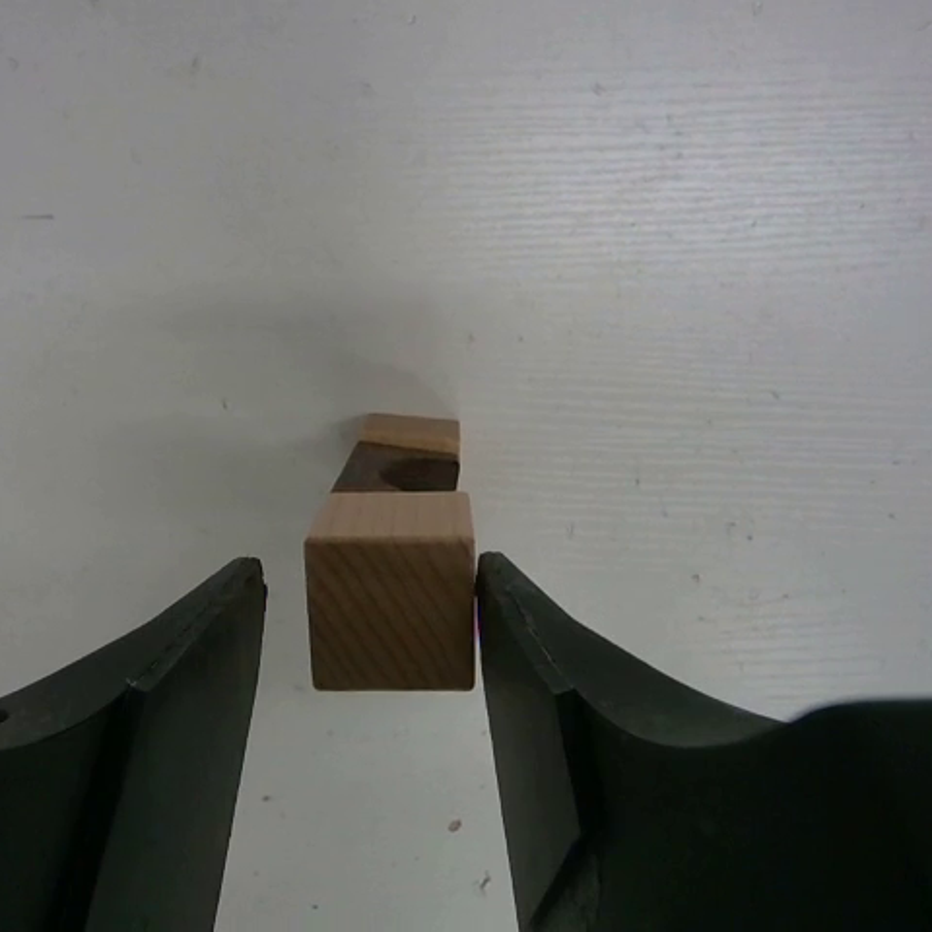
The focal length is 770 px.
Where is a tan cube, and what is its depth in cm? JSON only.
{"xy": [389, 554], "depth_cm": 13.5}
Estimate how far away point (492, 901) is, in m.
0.291
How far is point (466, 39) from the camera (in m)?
0.220
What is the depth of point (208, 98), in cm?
22.7
